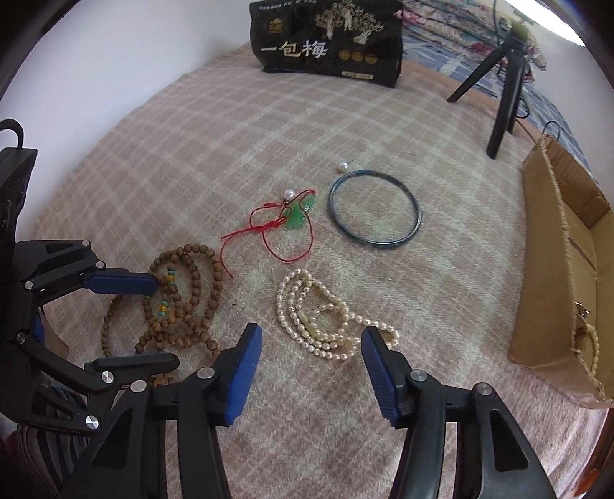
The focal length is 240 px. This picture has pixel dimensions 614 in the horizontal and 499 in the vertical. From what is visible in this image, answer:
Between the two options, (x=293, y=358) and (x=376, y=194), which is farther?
(x=376, y=194)

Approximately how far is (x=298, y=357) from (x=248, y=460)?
77mm

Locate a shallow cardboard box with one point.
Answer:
(552,269)

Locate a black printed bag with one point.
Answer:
[325, 42]

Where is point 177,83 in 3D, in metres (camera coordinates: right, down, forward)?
(-0.280, -0.390, 0.328)

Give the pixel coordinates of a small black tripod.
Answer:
(506, 97)

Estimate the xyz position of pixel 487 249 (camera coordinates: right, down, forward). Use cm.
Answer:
(14.1, -1.4, 14.7)

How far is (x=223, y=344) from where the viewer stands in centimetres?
13.5

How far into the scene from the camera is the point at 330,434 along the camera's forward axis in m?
0.11

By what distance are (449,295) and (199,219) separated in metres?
0.20

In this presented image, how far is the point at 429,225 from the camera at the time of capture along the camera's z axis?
6.23 inches

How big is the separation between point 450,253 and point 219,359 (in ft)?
0.52

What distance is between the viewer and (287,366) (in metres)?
0.13

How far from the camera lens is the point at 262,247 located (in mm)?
159

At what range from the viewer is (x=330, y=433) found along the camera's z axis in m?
0.11

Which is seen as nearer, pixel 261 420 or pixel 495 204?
pixel 261 420

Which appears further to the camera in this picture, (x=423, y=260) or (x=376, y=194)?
(x=376, y=194)

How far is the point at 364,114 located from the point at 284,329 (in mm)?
238

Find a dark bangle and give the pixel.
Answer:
(418, 215)

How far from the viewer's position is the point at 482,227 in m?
0.15

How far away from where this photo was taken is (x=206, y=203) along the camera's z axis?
0.18 m
